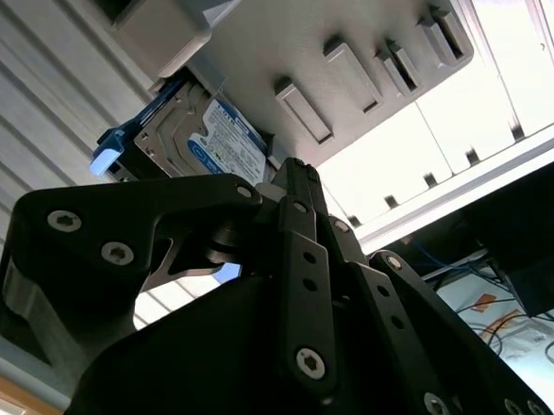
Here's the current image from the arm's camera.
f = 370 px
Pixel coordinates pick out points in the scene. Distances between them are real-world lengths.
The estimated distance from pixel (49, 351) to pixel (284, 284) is 4.9 cm.
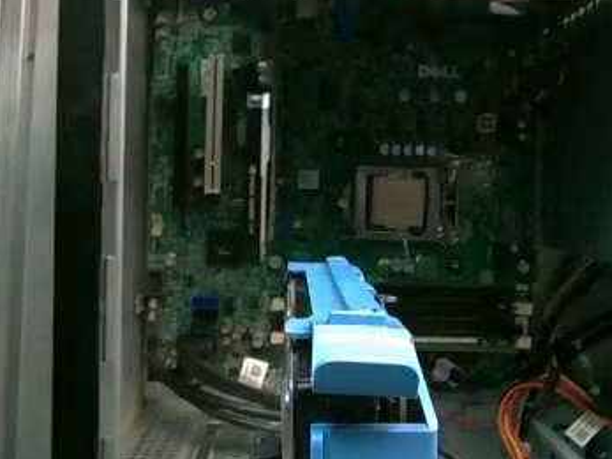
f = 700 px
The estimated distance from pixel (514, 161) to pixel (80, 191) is 27.4 cm.
